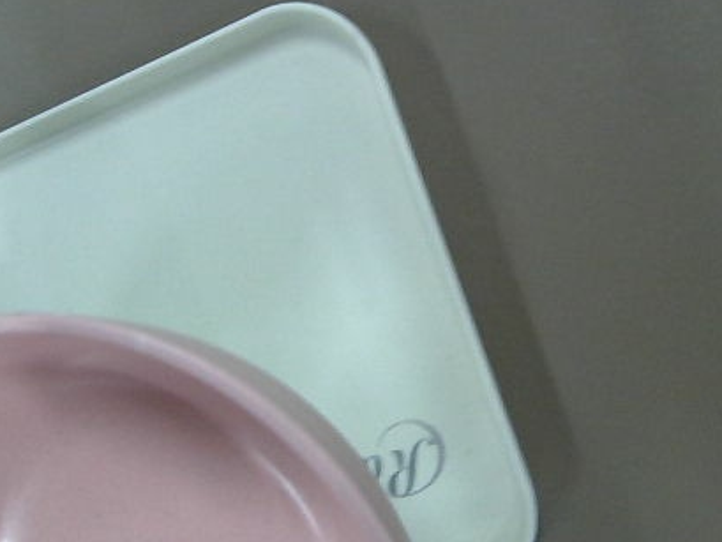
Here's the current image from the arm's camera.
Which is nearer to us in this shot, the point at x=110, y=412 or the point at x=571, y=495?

the point at x=110, y=412

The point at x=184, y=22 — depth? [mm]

317 mm

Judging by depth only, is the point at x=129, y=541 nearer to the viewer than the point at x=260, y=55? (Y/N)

Y

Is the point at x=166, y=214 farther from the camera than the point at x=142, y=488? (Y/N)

Y

